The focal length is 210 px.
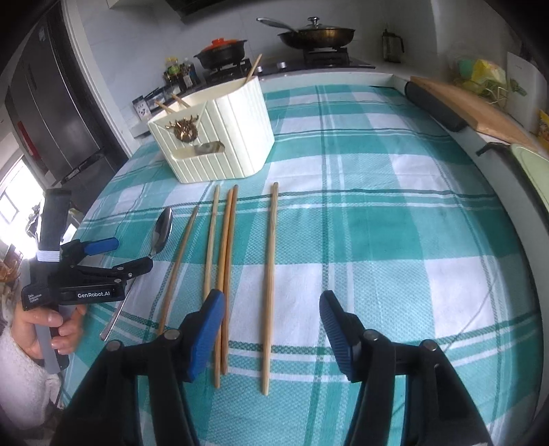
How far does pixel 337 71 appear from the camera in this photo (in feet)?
1.562

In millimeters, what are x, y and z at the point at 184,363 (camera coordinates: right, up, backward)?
(-34, -49, -67)

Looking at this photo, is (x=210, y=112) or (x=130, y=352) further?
(x=210, y=112)

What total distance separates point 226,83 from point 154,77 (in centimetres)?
93.2

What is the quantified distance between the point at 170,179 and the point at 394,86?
0.680 meters

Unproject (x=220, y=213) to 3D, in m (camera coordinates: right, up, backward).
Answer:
(-0.063, 0.030, -0.260)

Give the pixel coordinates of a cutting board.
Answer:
(470, 106)

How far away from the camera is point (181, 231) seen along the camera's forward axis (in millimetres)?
258

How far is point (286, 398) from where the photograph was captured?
4.89 inches

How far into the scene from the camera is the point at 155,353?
0.206ft

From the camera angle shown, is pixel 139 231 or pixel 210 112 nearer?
pixel 210 112

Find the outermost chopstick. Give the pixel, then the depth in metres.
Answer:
(269, 281), 0.184 metres

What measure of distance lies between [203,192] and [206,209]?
0.042 m

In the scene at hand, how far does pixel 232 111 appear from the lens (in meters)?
0.218

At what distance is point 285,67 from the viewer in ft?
1.960

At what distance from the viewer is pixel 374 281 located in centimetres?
16.4

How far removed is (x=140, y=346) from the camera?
0.222 ft

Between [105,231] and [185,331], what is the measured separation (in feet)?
1.260
